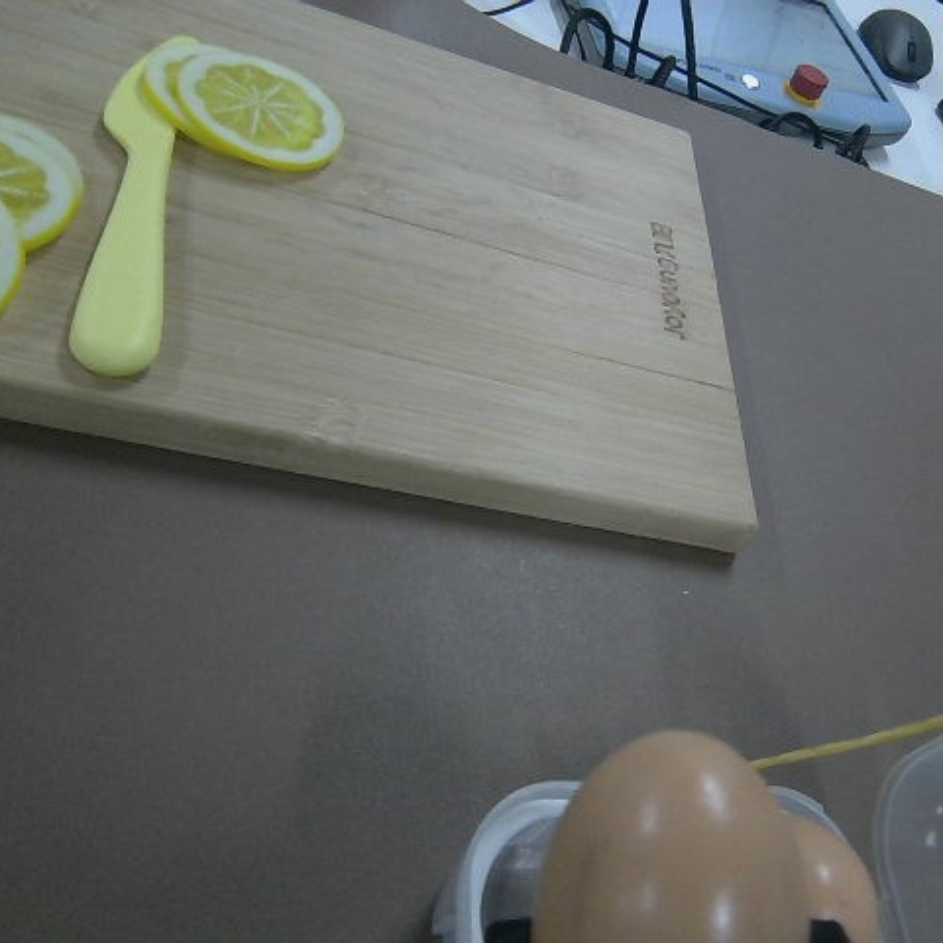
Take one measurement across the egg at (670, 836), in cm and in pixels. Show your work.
Actual size ≈ 4.0 cm
Endpoints: (554, 836), (790, 836)
Apparent size = 790 - 554 = 236 px
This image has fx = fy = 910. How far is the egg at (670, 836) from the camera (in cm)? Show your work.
Depth = focal length * actual size / apparent size = 910 * 4.0 / 236 = 15.4 cm
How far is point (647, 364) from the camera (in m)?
0.338
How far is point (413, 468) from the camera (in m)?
0.276
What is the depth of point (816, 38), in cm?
83.4
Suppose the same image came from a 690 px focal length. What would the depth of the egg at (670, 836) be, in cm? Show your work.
Depth = focal length * actual size / apparent size = 690 * 4.0 / 236 = 11.7 cm
